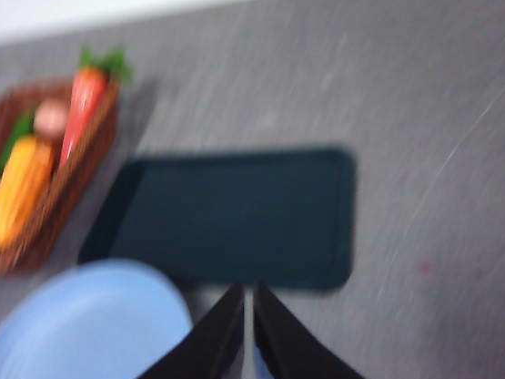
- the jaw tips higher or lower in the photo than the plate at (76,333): Higher.
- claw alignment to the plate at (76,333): Left by 15.2cm; down by 17.7cm.
